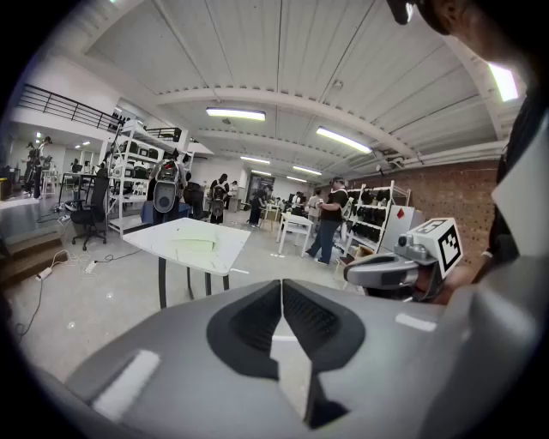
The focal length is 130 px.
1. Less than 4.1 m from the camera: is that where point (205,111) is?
Yes.
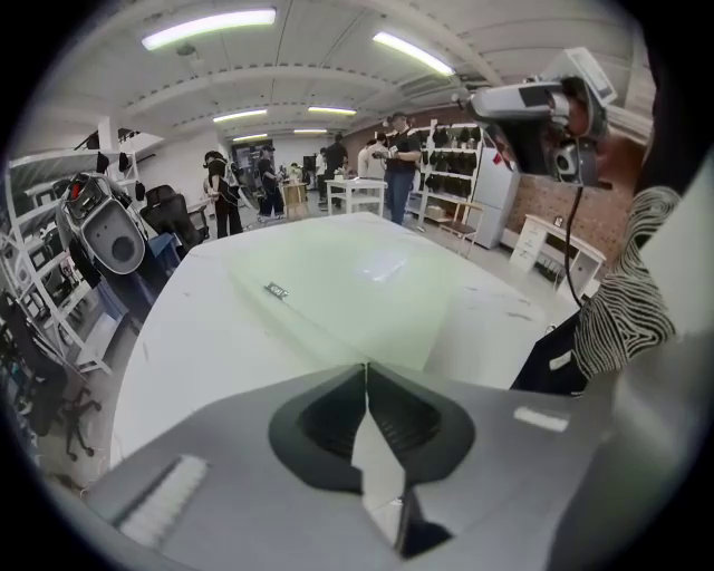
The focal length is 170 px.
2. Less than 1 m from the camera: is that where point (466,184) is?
No.
